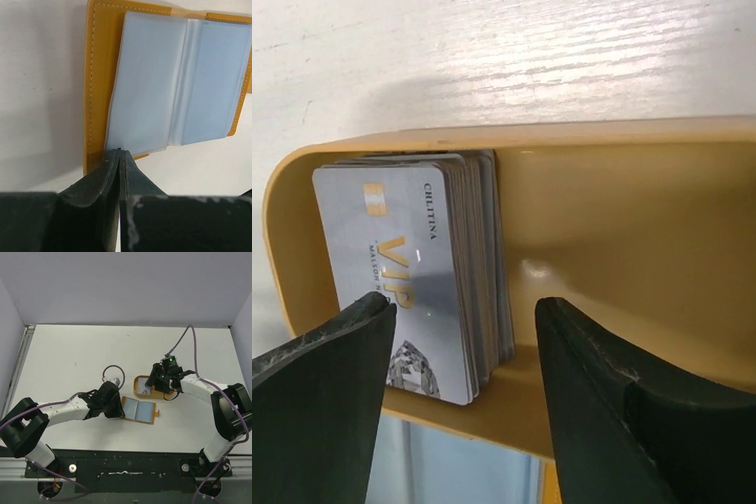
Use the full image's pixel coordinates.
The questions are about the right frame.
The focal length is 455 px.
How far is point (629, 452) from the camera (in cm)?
6.6
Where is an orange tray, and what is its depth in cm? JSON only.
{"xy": [701, 231], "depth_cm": 13.7}
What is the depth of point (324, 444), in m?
0.083
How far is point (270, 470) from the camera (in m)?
0.062
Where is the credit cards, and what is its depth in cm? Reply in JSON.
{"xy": [397, 226], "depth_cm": 14.9}
